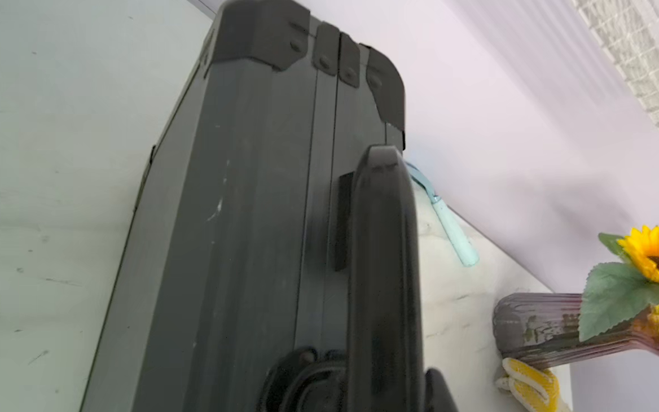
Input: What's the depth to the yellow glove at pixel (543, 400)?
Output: about 51.4 cm
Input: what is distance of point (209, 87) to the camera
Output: about 15.2 cm
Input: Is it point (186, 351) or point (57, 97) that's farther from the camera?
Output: point (57, 97)
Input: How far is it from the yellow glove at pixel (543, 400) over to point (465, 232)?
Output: about 24.6 cm
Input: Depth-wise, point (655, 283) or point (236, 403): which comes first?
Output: point (236, 403)
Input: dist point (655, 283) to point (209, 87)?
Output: about 45.2 cm
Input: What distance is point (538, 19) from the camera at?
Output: about 33.8 cm
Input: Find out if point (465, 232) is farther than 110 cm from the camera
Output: no
